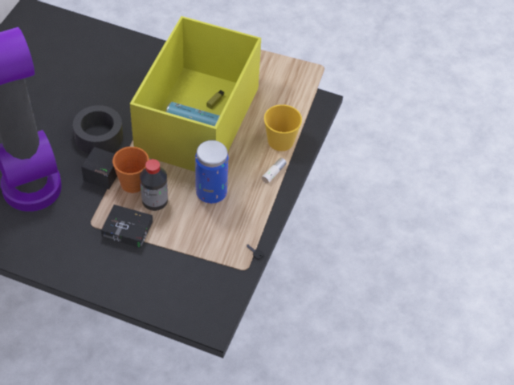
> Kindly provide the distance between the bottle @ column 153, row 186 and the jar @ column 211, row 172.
It comes to 0.4 feet.
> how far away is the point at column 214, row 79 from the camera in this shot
8.0 feet from the camera.
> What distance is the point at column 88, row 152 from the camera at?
Roughly 7.5 feet.
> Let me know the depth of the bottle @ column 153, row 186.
I'd estimate 6.9 feet.
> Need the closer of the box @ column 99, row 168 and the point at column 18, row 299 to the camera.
The box @ column 99, row 168, by the look of it.
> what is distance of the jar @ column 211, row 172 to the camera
Around 6.9 feet.
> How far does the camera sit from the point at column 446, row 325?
Close to 9.3 feet.
